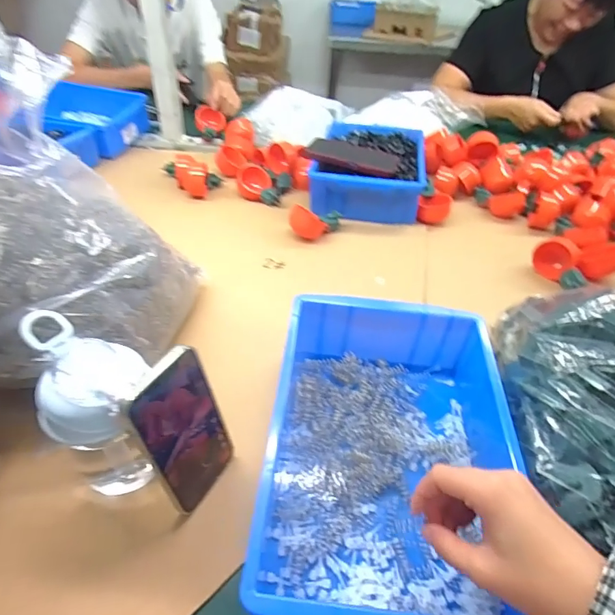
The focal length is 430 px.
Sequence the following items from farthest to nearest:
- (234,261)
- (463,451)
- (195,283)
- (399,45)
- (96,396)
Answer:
(399,45) → (234,261) → (195,283) → (463,451) → (96,396)

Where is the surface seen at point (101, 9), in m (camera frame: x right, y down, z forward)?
(-0.611, -0.883, 1.274)

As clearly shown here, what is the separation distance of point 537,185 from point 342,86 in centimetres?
175.2

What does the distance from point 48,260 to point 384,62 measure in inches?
85.73

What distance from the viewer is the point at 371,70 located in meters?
2.182

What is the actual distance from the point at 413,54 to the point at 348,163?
5.118 ft

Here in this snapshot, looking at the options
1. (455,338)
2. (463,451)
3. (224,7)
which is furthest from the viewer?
(224,7)

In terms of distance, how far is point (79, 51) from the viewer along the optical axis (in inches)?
49.36

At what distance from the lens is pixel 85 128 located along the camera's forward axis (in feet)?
2.912

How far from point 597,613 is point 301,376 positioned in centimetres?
31.0

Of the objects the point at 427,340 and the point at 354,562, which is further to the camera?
the point at 427,340

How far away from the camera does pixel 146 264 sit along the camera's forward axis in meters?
0.464

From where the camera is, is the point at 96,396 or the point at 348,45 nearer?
the point at 96,396

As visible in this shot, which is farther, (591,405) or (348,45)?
(348,45)

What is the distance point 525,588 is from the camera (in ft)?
0.789

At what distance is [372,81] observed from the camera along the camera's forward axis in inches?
87.36

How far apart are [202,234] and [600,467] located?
0.607m

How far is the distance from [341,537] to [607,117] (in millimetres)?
1483

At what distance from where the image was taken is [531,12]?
1.200 meters

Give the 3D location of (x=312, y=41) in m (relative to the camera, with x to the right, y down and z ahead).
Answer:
(0.029, -1.557, 2.517)

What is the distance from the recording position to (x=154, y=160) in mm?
965

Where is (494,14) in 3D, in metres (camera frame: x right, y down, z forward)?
(0.541, -0.849, 1.248)

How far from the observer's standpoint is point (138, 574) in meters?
0.339
